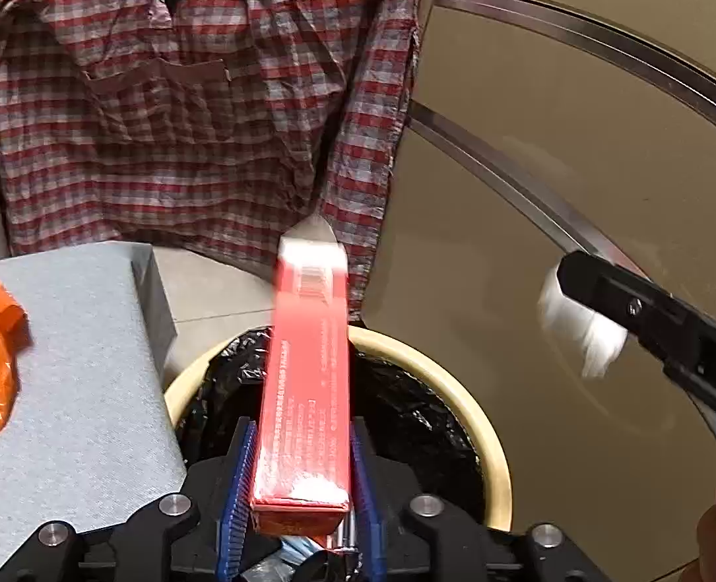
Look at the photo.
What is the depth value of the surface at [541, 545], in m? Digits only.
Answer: 0.062
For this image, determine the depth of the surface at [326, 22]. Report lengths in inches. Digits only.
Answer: 17.6
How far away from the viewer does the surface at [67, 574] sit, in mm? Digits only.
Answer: 43
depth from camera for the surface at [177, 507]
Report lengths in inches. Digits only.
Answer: 2.6
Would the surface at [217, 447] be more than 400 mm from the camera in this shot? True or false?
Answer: False.
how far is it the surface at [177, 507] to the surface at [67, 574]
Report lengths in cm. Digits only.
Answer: 2.7
